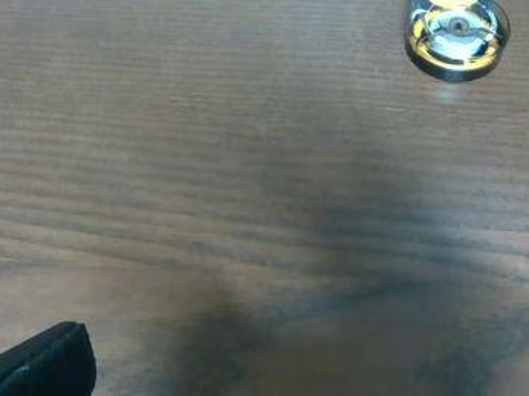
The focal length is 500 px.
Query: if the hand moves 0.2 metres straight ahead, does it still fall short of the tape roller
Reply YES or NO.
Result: NO.
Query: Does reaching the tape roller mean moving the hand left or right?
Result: right
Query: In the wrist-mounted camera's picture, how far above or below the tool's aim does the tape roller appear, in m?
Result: up by 0.030
